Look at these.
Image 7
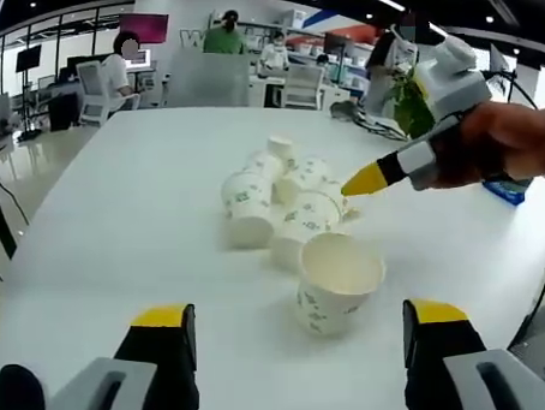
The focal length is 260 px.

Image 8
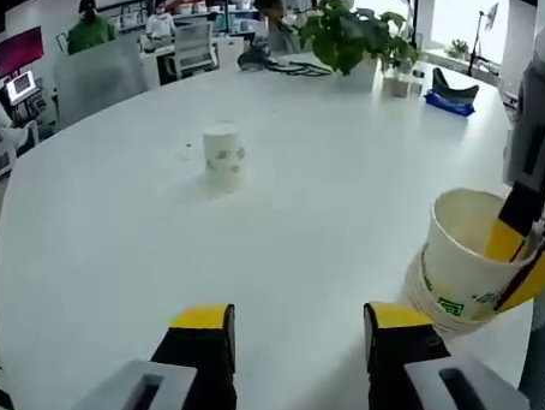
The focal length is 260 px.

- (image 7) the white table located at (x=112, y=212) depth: 13.6 inches
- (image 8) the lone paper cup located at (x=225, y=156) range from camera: 13.0 inches
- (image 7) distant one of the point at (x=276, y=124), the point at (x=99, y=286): the point at (x=276, y=124)
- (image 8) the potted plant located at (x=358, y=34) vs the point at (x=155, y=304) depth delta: 12.9 inches
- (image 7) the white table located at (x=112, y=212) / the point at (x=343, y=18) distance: 230.0 inches
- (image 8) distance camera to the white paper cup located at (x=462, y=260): 3.8 inches
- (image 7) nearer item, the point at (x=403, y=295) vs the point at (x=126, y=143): the point at (x=403, y=295)
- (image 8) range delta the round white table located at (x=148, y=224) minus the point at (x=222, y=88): -17.9 inches
